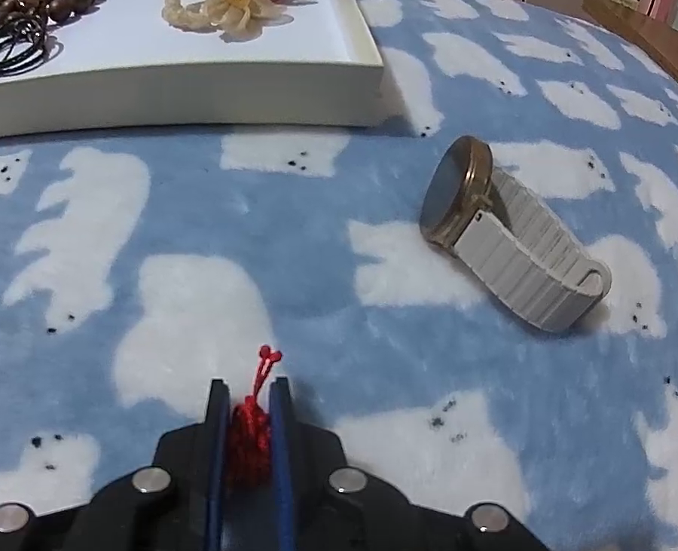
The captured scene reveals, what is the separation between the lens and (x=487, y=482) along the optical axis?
0.407 ft

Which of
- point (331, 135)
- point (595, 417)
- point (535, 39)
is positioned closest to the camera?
point (595, 417)

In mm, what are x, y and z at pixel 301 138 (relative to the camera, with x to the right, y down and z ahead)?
(-16, -63, 206)

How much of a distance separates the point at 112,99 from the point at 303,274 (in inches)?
4.76

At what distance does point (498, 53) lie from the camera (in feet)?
0.95

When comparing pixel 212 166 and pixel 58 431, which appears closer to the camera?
pixel 58 431

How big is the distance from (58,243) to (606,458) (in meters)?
0.21

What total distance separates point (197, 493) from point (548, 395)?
4.75 inches

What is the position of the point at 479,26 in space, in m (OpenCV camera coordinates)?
(0.119, -0.191, 0.316)

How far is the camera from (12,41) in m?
0.25

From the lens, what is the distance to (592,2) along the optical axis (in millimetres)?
528

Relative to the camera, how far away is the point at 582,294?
141mm

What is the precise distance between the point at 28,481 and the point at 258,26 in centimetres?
28.7

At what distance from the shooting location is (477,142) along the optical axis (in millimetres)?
161

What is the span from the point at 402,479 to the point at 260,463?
4.2 cm

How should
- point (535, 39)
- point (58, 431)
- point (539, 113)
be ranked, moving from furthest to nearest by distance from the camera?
point (535, 39) > point (539, 113) > point (58, 431)

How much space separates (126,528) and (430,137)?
208 mm

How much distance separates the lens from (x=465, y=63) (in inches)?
10.73

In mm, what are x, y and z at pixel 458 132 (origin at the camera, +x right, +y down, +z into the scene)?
(63, -72, 224)

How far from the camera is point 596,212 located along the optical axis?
202 mm

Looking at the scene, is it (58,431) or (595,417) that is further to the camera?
(595,417)

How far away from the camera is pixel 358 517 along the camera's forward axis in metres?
0.07
